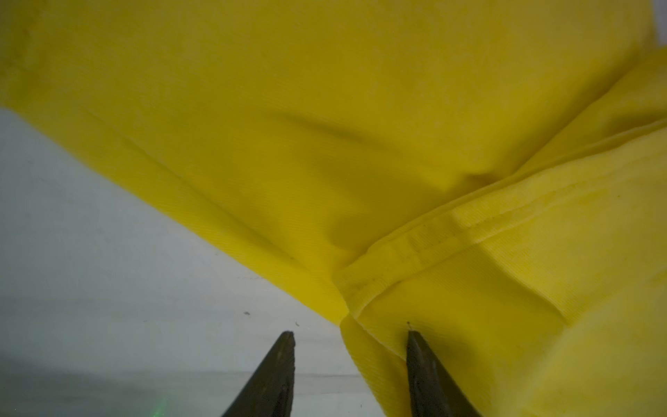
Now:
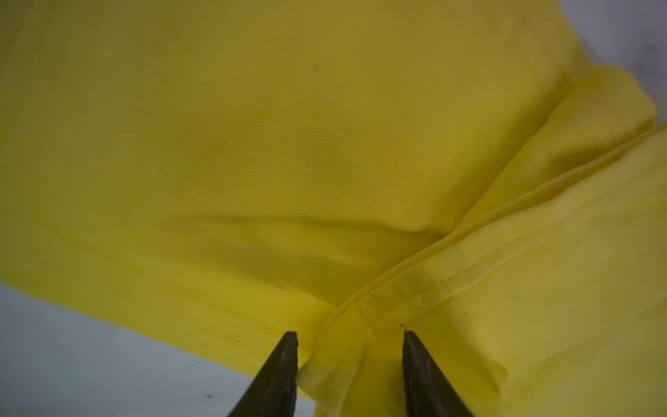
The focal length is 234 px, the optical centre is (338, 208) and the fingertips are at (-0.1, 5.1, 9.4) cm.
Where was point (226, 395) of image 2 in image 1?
[263, 314]
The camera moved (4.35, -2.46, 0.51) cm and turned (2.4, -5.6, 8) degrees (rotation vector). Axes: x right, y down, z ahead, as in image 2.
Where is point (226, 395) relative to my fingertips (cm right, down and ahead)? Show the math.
Match in image 1: (263, 314)
Lens distortion: small
Corrected for the turn = (263, 314) rotated by (-2.4, 5.6, -8) degrees = (302, 331)
Shift in x = 302 - 226 = 76 px
Pixels from centre = 302 - 338 = -36 px
Depth = (focal length * move right - pixels from centre * move ahead) / shift = (234 * 4.35 - (-36) * 0.51) / 76 = (1017.9 - (-18.36)) / 76 = 1036.26 / 76 = 13.6 cm
Right of the camera: about -6.6 cm
Down from the camera: about 10.2 cm
Offset = (right, down, depth) - fingertips = (-6.6, 10.2, 13.6) - (-0.1, 5.1, 9.4) = (-6.5, 5.1, 4.2) cm
Between the fingers? no
